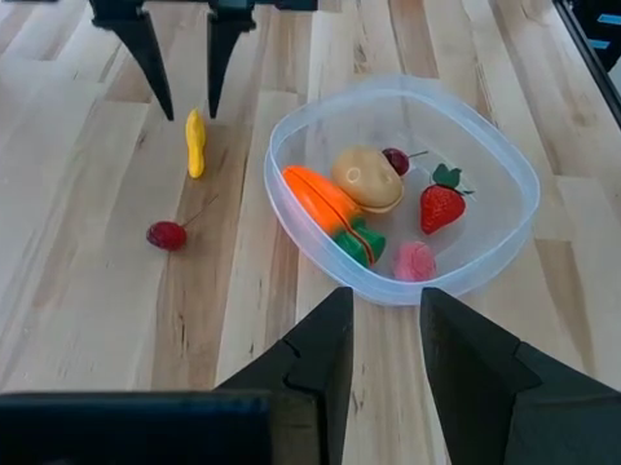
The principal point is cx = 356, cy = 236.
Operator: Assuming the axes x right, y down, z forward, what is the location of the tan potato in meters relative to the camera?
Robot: (0.004, -0.043, 0.285)
